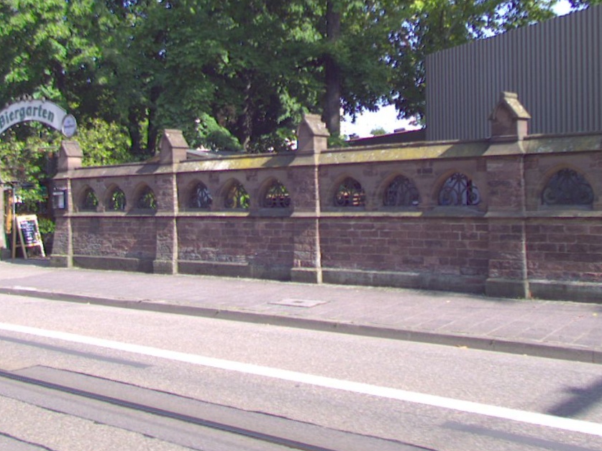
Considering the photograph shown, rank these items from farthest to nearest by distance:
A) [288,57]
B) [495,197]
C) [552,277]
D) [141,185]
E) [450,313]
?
[288,57]
[141,185]
[495,197]
[552,277]
[450,313]

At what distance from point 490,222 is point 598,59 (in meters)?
3.85

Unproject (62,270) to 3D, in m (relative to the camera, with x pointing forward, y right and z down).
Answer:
(15.75, -5.31, 0.97)

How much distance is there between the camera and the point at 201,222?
45.4ft

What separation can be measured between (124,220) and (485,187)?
7478 millimetres

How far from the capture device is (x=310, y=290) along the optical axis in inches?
445

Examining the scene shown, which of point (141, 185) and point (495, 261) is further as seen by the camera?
point (141, 185)

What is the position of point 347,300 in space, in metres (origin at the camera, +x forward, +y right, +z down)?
(10.31, 0.66, 1.03)

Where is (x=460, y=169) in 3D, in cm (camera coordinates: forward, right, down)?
(1067, 235, -82)

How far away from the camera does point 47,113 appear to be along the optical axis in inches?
663

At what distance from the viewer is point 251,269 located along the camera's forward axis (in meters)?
13.1

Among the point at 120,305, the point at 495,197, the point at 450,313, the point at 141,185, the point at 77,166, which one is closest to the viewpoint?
the point at 450,313

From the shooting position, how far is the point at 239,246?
13246mm

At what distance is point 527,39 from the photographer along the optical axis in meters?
13.3

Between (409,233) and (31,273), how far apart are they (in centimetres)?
886

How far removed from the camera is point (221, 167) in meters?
13.5

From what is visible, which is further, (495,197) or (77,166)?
(77,166)

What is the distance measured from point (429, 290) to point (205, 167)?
5093 mm

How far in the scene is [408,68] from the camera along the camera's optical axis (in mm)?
28613

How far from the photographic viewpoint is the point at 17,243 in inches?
733

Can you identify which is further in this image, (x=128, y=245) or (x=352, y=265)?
(x=128, y=245)

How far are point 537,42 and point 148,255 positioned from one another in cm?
852

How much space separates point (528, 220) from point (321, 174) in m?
3.57
